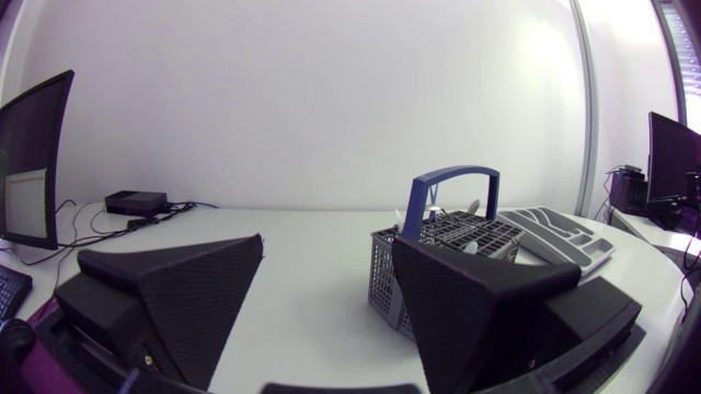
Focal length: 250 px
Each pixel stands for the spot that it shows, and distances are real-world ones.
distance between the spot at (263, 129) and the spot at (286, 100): 4.6 inches
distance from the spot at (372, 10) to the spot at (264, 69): 16.4 inches
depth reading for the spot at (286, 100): 29.0 inches
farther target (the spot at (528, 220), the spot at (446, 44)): The spot at (446, 44)
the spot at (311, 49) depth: 28.0 inches
